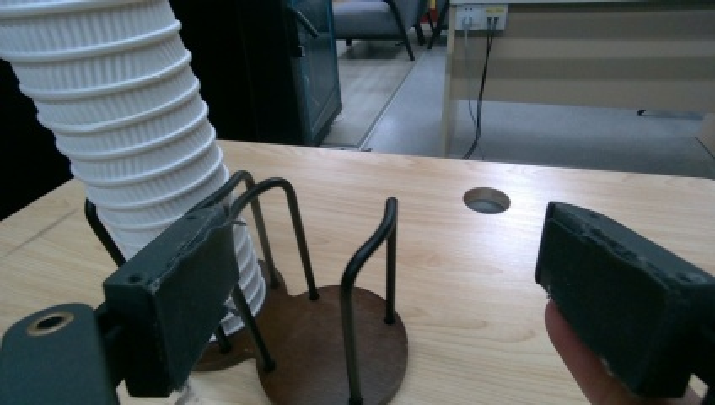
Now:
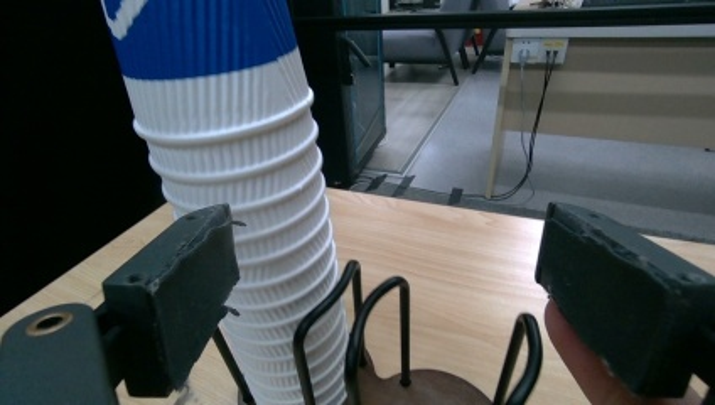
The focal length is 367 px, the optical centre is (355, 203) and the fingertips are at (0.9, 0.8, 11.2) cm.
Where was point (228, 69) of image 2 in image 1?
out of view
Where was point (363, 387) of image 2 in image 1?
[274, 304]
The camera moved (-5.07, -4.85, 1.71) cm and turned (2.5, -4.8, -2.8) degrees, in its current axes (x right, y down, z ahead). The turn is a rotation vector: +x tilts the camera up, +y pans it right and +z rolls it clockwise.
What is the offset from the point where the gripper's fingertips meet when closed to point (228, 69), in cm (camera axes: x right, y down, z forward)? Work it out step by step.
Same point in image 1: out of view, so can't triangulate
Depth by eye ≈ 13.1 cm
Right of the camera = (x - centre x) * depth / focal length = (228 - 355) * 13.1 / 367 = -4.5 cm
Down from the camera = (y - centre y) * depth / focal length = (69 - 203) * 13.1 / 367 = -4.8 cm
Offset = (right, down, depth) - fingertips = (-4.5, -4.8, 13.1) - (0.9, 0.8, 11.2) = (-5.4, -5.6, 1.9) cm
Between the fingers? no
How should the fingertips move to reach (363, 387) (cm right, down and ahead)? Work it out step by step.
Same point in image 1: (274, 304)
Lens distortion: small
Without the rotation = (274, 304) rotated by (-2.5, 4.8, 2.8) degrees = (300, 316)
Shift in y = 316 - 387 = -71 px
Pixels from centre = 316 - 203 = 113 px
Depth = (focal length * move down - pixels from centre * move ahead) / shift = (367 * (-4.85) - 113 * 1.71) / (-71) = (-1779.95 - 193.23) / (-71) = -1973.18 / (-71) = 27.8 cm
Right of the camera = (x - centre x) * depth / focal length = (363 - 355) * 27.8 / 367 = 0.6 cm
Down from the camera = (y - centre y) * depth / focal length = (387 - 203) * 27.8 / 367 = 13.9 cm
Offset = (right, down, depth) - fingertips = (0.6, 13.9, 27.8) - (0.9, 0.8, 11.2) = (-0.3, 13.1, 16.6) cm
Between the fingers? no
